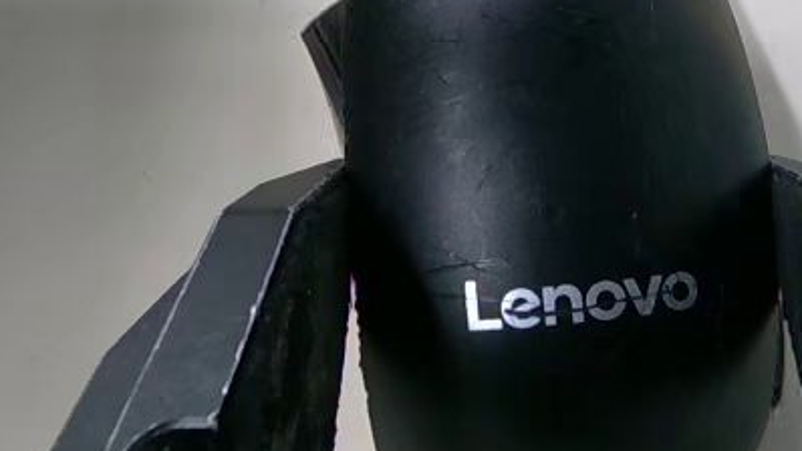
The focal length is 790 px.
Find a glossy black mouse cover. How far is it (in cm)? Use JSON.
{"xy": [565, 264], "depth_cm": 8.3}
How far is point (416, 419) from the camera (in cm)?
8.7
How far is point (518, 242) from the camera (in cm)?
8.4
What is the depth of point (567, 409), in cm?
8.2
